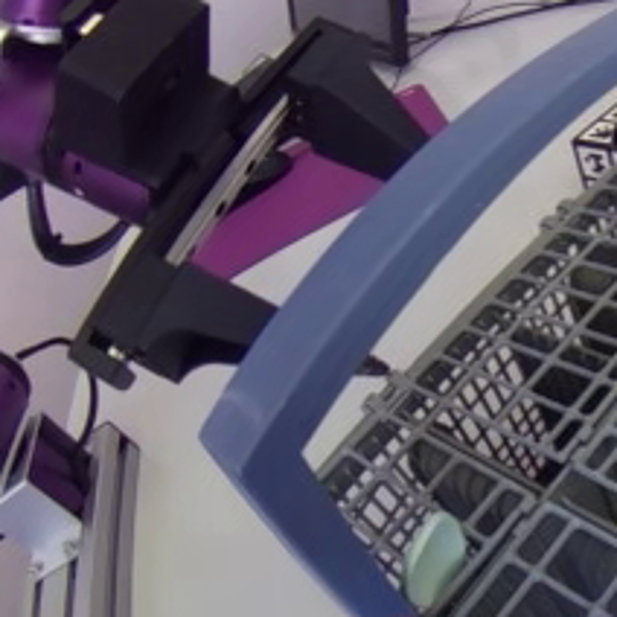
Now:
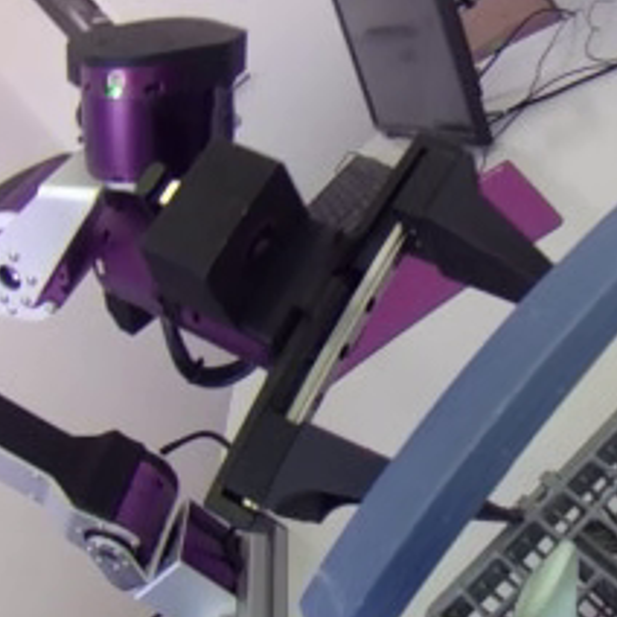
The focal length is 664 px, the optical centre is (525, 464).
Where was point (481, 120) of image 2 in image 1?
[401, 39]
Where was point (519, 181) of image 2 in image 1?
[427, 103]
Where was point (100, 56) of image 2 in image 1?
out of view
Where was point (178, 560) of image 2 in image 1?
[25, 479]
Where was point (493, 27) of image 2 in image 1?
out of view
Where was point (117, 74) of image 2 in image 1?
out of view
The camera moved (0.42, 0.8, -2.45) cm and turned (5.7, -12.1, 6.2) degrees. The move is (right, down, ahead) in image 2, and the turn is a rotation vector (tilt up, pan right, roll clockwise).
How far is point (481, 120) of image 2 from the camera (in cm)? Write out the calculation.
Same point in image 1: (401, 39)
Lens distortion: too large to triangulate
Depth by eye ≈ 80.0 cm
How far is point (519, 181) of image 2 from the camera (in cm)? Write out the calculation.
Same point in image 1: (427, 103)
Lens distortion: too large to triangulate
Depth by eye ≈ 70.4 cm
